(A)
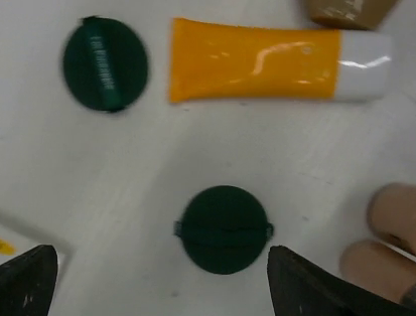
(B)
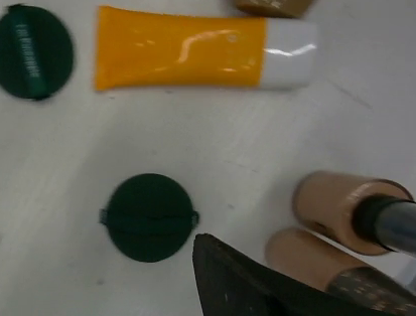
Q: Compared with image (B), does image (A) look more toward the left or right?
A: Left
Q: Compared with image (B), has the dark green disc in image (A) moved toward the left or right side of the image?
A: Right
